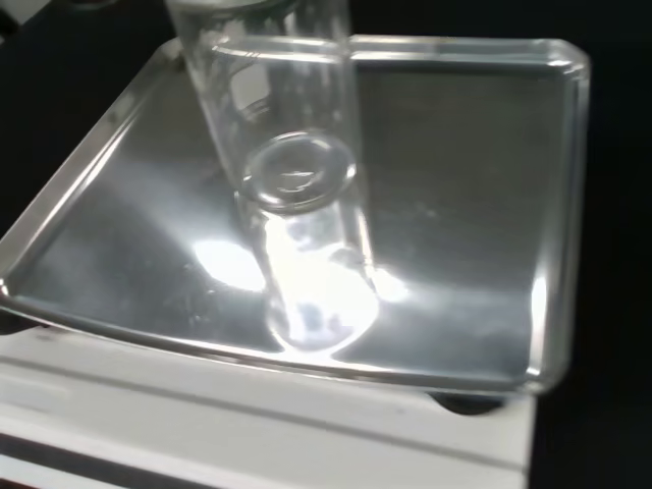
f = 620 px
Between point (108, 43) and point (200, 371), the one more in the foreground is point (200, 371).
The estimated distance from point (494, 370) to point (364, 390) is 4 cm.
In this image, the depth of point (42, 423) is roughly 19 cm.
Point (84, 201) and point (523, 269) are 16 cm apart.
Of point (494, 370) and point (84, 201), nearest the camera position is point (494, 370).
